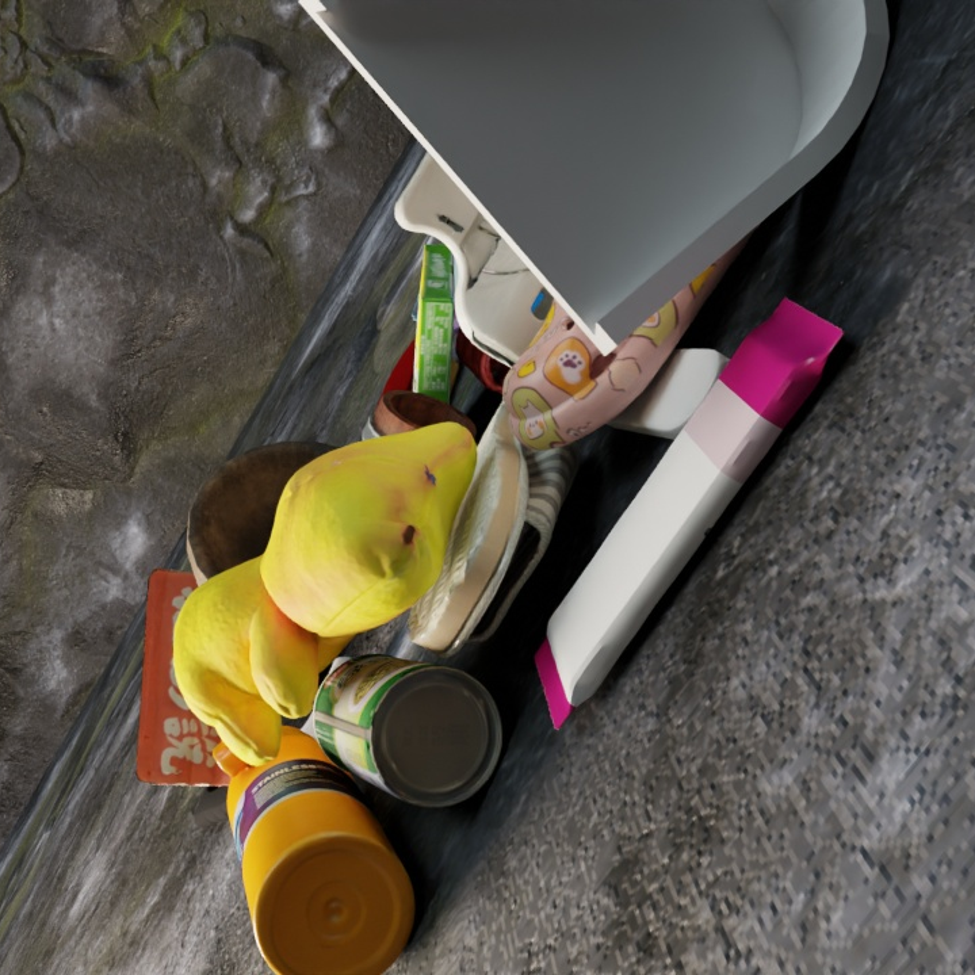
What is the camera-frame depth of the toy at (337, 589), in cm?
63.7
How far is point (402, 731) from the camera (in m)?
0.60
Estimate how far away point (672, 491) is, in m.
0.52
